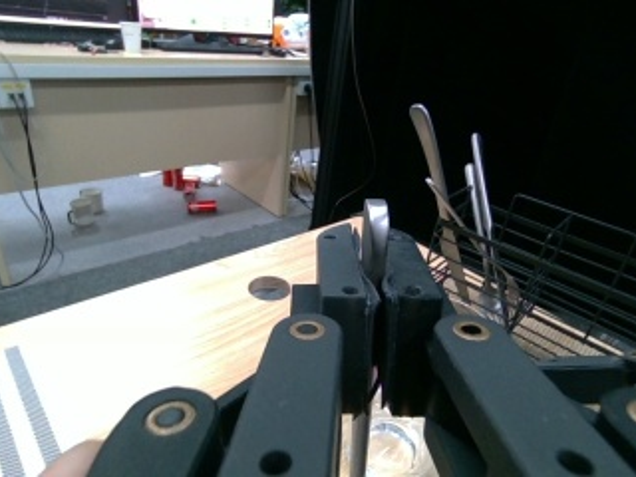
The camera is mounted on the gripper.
> Who is nearer to the camera, point 283,150 or point 76,142? Answer in a sentence.
Of point 283,150 and point 76,142, the lower depth value goes to point 76,142.
> Work out how far point 177,24 is from the camera's viewpoint. (Unit: m) Round it. Answer in a sentence.
The distance from the camera to point 177,24 is 1.8 m.
> Tell me how much more distant point 565,144 is than point 130,384. (Unit: m) Round it. Answer in a sentence.
The depth gap between point 130,384 and the farther point 565,144 is 0.7 m.
> Compared with point 22,142, is point 124,225 closer to the camera? Write 1 for yes and 0 for no.
0
> Please determine how far apart point 130,384 and point 177,24 are. (Unit: m) Round it. Answer in a sentence.
The estimated distance from point 177,24 to point 130,384 is 1.9 m.
> Next, the distance between point 76,142 and point 124,225. (Unit: m) Round it. Answer in a sentence.
Taking depth into account, point 76,142 and point 124,225 are 0.6 m apart.
